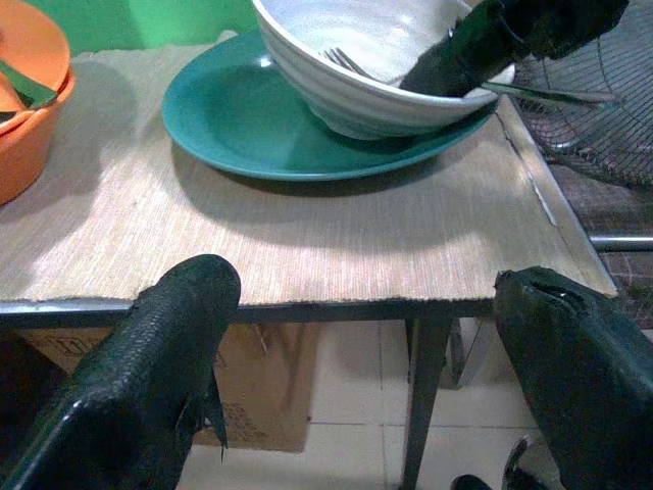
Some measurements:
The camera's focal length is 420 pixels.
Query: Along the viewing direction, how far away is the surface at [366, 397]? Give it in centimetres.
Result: 82.6
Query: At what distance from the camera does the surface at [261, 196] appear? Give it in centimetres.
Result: 24.7
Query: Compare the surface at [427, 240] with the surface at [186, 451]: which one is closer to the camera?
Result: surface at [186, 451]
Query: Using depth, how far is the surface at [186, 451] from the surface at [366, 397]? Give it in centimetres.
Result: 80.5
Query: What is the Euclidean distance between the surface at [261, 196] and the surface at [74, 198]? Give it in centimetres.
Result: 12.2
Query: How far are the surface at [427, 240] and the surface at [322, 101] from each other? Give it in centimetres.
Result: 9.0
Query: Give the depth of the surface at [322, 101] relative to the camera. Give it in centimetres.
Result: 21.4
